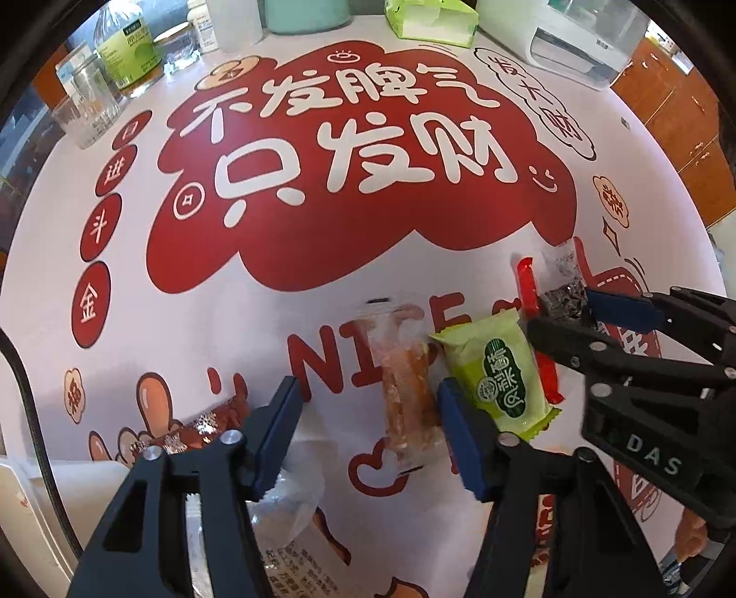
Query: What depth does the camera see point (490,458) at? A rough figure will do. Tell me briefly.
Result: It's roughly 0.07 m from the lens.
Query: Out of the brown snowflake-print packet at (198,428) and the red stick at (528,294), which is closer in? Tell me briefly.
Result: The brown snowflake-print packet is closest.
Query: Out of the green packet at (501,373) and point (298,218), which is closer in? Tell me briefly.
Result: The green packet at (501,373) is in front.
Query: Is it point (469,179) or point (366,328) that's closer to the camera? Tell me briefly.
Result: Going with point (366,328).
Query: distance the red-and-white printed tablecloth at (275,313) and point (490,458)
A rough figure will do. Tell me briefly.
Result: It comes to 0.11 m.
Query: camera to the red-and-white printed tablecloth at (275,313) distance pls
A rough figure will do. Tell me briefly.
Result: 0.13 m, roughly.
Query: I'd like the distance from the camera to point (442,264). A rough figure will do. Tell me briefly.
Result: Looks like 0.14 m.
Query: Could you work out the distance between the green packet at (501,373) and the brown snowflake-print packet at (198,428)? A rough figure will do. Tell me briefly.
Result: About 0.14 m, straight-line.
